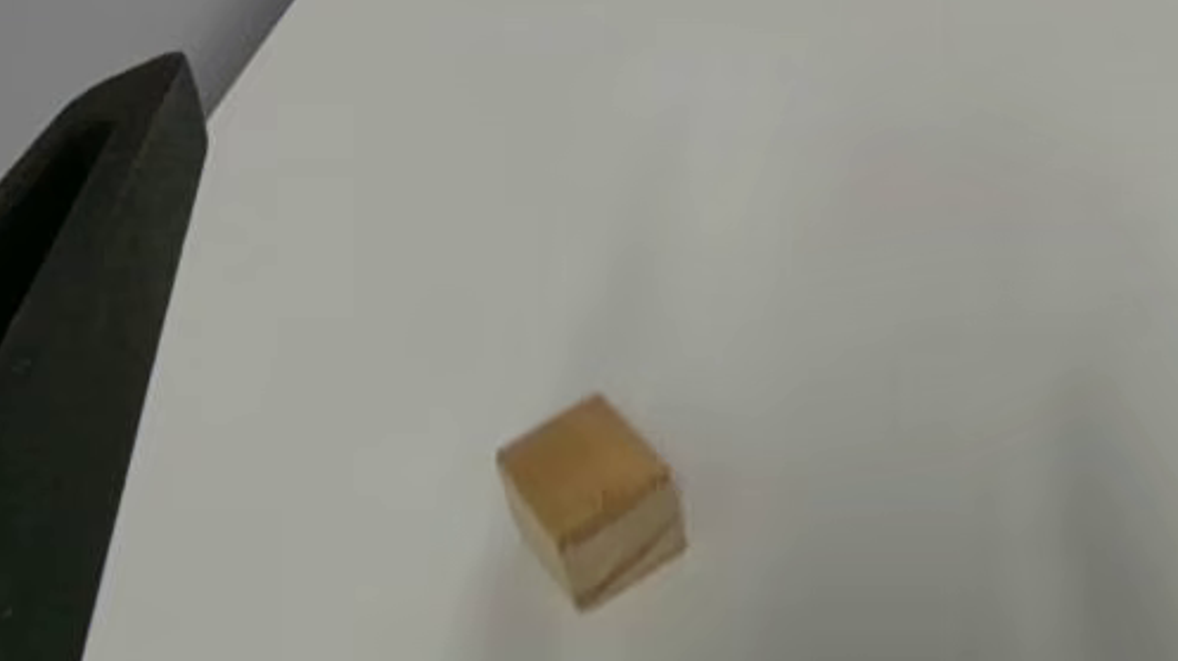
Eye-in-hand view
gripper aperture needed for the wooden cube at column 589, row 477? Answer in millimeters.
29 millimeters
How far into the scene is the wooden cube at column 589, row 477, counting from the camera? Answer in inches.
11.3 inches
